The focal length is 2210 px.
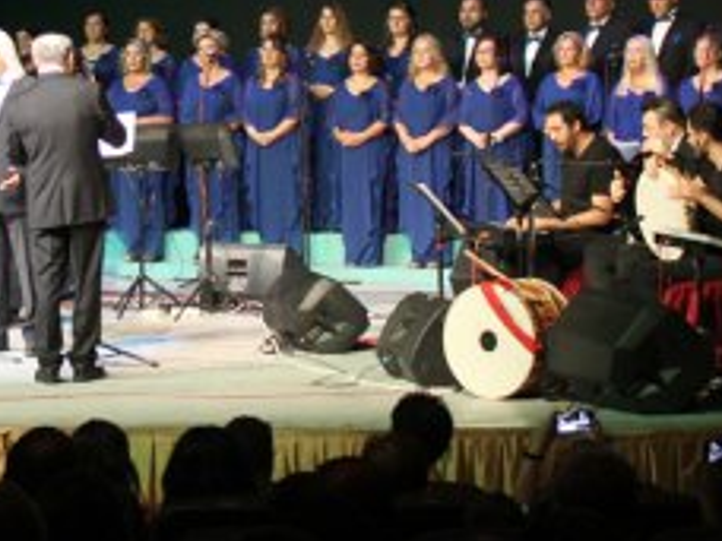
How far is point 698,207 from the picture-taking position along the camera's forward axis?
9.81 m

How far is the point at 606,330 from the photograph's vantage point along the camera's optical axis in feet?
28.3

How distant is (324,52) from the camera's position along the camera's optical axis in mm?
14878

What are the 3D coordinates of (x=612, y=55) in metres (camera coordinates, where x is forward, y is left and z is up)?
(13.96, -1.57, 1.35)

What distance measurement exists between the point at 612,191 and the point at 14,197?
2.74 m

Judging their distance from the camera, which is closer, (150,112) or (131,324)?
(131,324)

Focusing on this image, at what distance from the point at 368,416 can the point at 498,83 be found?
218 inches

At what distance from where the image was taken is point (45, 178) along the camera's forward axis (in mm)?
9365

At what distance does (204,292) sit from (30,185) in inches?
117

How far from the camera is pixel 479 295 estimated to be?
9030mm

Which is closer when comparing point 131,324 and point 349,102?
point 131,324

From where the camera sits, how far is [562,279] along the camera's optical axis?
10.4 metres

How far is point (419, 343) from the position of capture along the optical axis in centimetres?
940

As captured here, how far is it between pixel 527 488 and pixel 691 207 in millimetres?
3828

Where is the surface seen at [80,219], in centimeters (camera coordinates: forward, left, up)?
(938, 119, 21)

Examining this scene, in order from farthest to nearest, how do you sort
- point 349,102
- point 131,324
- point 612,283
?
point 349,102 → point 131,324 → point 612,283

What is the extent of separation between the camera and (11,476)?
5.12 meters

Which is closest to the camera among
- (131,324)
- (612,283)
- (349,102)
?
(612,283)

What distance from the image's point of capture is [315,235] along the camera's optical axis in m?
15.0

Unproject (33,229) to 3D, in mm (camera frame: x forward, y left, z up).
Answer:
(9438, 1406, 175)

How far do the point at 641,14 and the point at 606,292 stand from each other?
697cm

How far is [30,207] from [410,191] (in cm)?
518

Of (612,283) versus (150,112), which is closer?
(612,283)
